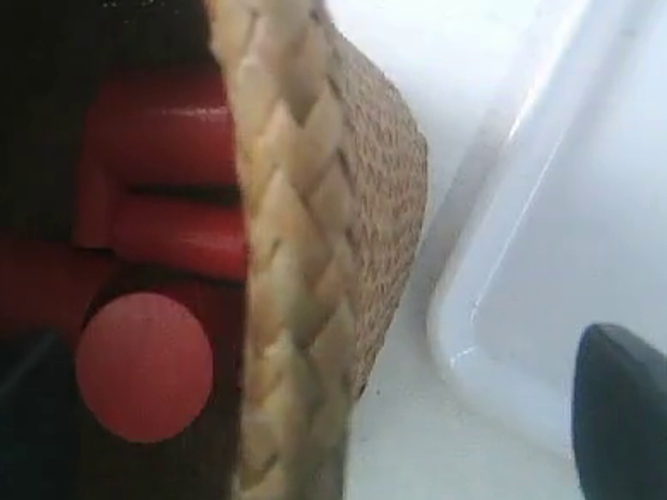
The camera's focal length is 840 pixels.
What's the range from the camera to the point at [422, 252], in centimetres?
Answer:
Around 32.3 cm.
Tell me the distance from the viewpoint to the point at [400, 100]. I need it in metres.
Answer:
About 0.303 m from the camera.
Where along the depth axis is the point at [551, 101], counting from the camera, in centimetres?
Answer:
The depth is 31.2 cm.
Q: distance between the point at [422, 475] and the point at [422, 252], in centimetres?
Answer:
Somewhere around 8.2 cm.
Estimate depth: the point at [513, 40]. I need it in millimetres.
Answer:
Roughly 316 mm.
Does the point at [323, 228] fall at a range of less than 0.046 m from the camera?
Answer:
no
